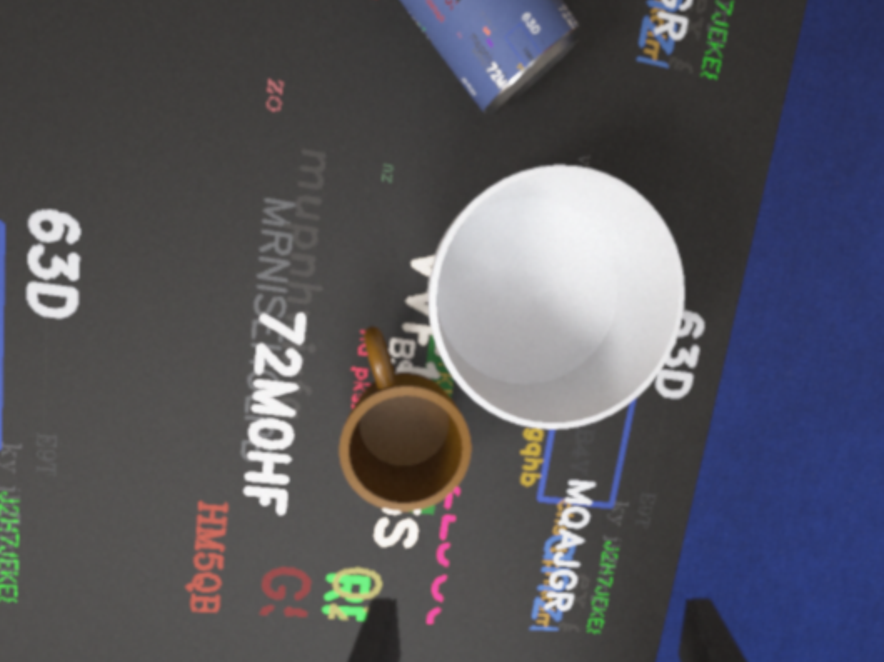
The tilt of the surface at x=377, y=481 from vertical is 3°.
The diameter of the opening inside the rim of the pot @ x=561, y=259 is 12.9 cm.
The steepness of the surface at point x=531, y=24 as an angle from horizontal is 5°.
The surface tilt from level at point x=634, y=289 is 84°.
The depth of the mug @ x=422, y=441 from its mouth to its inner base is 5.6 cm.
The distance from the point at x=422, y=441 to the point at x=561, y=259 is 14.7 cm.
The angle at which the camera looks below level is 82°.
